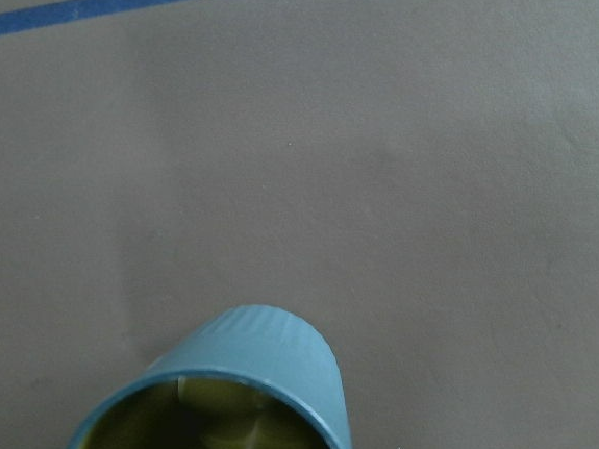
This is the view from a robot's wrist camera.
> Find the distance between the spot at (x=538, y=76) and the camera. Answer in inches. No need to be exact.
8 in.
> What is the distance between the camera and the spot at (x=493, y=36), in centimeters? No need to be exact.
21 cm.
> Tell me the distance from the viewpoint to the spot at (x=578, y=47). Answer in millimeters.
213 mm.
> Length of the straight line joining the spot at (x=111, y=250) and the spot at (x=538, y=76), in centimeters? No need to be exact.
21 cm.
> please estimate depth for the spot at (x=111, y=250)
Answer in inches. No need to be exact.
9 in.
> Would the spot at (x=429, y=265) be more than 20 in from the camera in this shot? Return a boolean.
False
